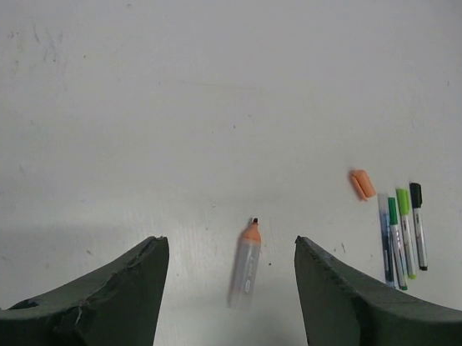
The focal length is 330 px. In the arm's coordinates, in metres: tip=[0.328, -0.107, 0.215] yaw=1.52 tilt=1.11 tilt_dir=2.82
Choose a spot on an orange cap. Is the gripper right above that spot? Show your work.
Orange cap: at (359, 178)
Spot straight below the gripper: (138, 249)
Offset right in the image: about 0.293 m
Offset up in the image: about 0.101 m
Image right, in the arm's axes = (cos(yaw), sin(yaw)) = (cos(1.52), sin(1.52)) = (0.051, 0.999)
Image up, in the arm's axes = (-sin(yaw), cos(yaw)) = (-0.999, 0.051)
Move = offset right * image right + offset up * image up = 0.293 * (0.051, 0.999) + 0.101 * (-0.999, 0.051) = (-0.086, 0.298) m
Target = tip + move = (0.328, -0.107) + (-0.086, 0.298) = (0.242, 0.191) m
Distance to move = sqrt((-0.086)^2 + 0.298^2) = 0.310 m
Lined up (within 0.02 m)? 0.310 >= 0.02, so no
